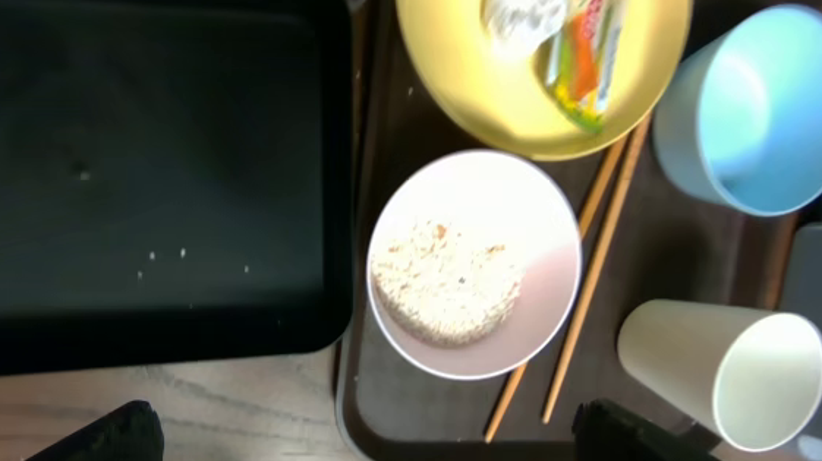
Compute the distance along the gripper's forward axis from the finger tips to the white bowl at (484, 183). 7.4 inches
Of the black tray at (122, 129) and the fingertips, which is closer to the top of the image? the black tray at (122, 129)
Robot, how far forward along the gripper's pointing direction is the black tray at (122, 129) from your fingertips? 6.9 inches
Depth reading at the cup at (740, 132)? 12.7 inches
